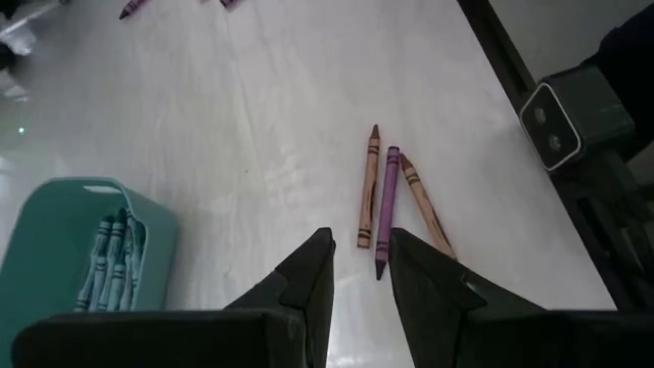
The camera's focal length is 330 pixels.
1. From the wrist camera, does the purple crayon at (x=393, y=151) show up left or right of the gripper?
Right
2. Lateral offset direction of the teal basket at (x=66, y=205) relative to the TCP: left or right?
Left
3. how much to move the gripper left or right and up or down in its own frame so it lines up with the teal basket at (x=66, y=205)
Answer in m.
0.225 meters left / 0.050 meters down
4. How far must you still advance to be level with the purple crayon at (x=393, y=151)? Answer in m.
Roughly 0.139 meters
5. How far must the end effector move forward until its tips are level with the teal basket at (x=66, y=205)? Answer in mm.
Roughly 148 millimeters
